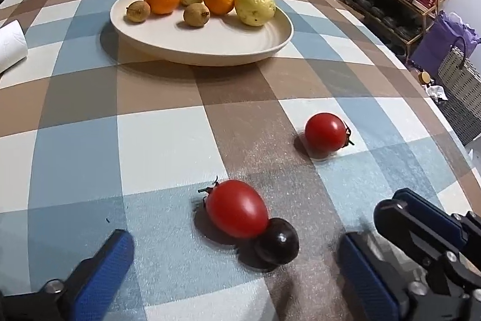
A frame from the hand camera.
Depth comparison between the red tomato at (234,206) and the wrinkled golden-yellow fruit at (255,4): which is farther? wrinkled golden-yellow fruit
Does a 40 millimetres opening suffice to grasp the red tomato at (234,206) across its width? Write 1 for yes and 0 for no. 1
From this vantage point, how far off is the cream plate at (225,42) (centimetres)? 24.7
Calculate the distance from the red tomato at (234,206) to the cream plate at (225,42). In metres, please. 0.186
